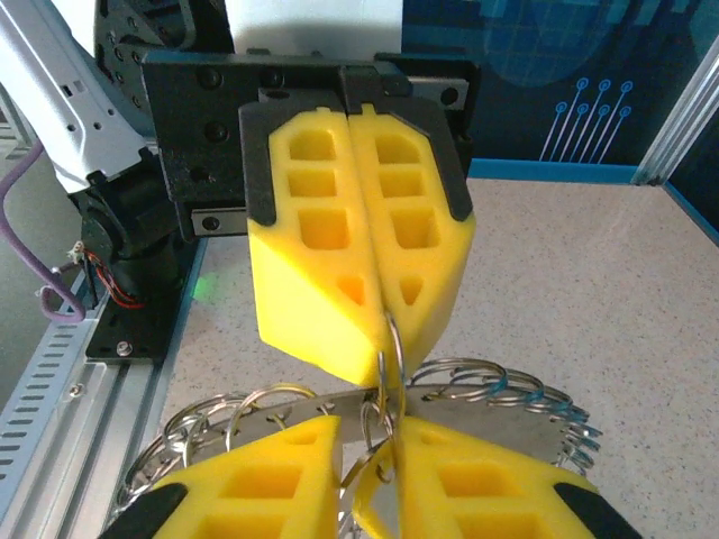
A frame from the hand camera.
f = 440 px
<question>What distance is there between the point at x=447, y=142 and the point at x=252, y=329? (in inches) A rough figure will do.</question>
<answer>approx. 15 inches</answer>
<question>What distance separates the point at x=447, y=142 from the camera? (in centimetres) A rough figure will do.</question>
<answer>approx. 11 centimetres</answer>
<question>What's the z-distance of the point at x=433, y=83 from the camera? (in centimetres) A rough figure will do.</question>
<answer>approx. 14 centimetres</answer>
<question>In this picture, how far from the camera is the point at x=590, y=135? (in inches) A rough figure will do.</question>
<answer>approx. 29 inches</answer>
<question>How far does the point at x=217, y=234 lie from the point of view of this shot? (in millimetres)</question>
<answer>approx. 152 millimetres</answer>
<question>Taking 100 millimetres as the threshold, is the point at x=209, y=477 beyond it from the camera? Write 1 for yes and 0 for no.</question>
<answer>0</answer>
